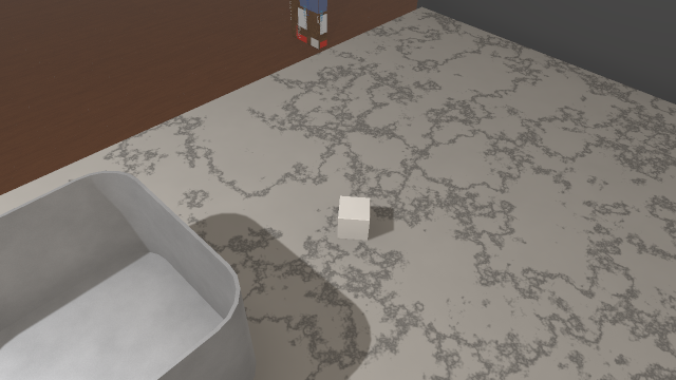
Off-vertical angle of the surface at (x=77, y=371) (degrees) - 90 deg
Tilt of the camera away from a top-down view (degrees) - 46 deg
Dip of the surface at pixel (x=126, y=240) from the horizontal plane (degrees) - 90 deg
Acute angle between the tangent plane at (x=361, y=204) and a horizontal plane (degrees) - 0 deg
